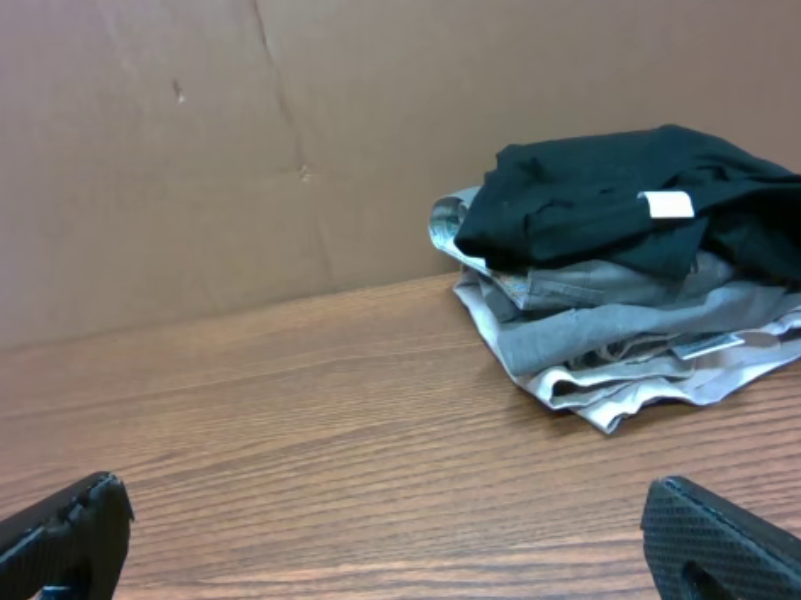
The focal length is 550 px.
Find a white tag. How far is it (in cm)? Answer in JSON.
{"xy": [671, 202], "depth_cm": 35.3}
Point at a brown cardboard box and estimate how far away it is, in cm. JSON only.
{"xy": [136, 161], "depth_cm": 58.6}
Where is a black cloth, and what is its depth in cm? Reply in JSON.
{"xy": [557, 214], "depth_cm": 37.0}
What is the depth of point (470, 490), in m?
0.336
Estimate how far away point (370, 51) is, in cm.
53.7
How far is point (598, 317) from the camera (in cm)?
35.2
